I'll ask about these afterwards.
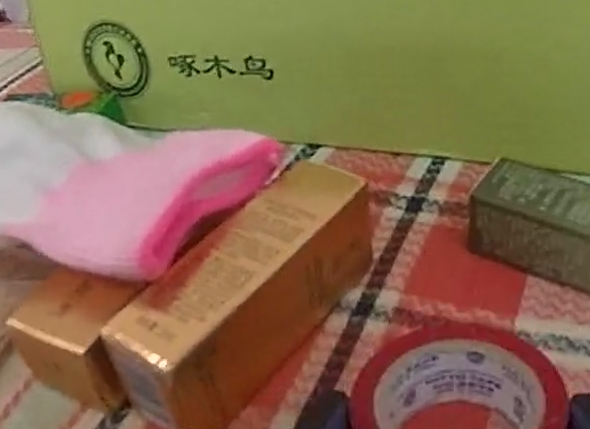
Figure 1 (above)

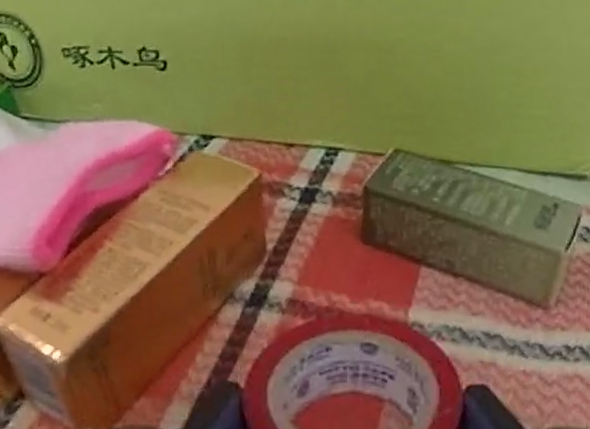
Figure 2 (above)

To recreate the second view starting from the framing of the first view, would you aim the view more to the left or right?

Right

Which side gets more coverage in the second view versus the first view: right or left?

Right

